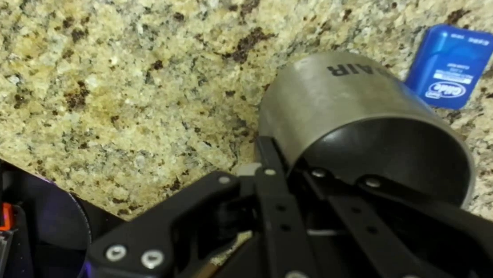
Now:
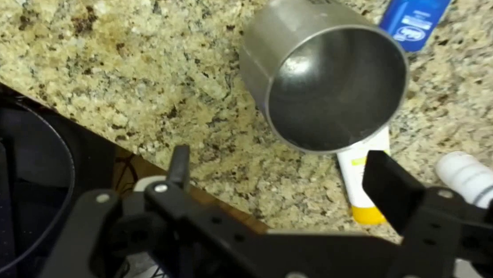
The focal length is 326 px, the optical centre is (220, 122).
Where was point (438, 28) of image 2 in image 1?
[483, 79]
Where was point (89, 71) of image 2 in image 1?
[85, 145]
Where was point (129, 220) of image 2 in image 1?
on the gripper
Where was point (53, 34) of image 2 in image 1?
[47, 110]
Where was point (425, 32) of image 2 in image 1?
[466, 86]
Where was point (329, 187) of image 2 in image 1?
hidden
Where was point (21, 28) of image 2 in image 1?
[16, 107]
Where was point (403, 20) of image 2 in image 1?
[435, 75]
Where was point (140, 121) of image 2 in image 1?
[141, 194]
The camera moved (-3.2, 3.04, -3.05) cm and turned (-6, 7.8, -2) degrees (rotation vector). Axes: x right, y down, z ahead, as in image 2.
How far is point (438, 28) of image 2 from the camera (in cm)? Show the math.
Same point in image 1: (483, 79)
Lens distortion: small
With the camera's turn undone = (483, 79) rotated by (6, -7.8, 2) degrees = (422, 57)
Disparity in y = 57 - 28 = 29 px
Pixels from centre = 57 - 122 = -65 px
Depth = (focal length · move down - pixels from centre · move ahead) / disparity = (326 · 3.04 - (-65) · (-3.05)) / 29 = (991.04 - 198.25) / 29 = 792.79 / 29 = 27.3 cm
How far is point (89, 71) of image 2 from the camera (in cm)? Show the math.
Same point in image 1: (85, 145)
Lens distortion: small
With the camera's turn undone = (85, 145) rotated by (6, -7.8, 2) degrees = (30, 105)
Disparity in x = 30 - 89 = -59 px
Pixels from centre = 30 - 220 = -190 px
Depth = (focal length · move right - pixels from centre · move ahead) / disparity = (326 · (-3.2) - (-190) · (-3.05)) / (-59) = (-1043.2 - 579.5) / (-59) = -1622.7 / (-59) = 27.5 cm
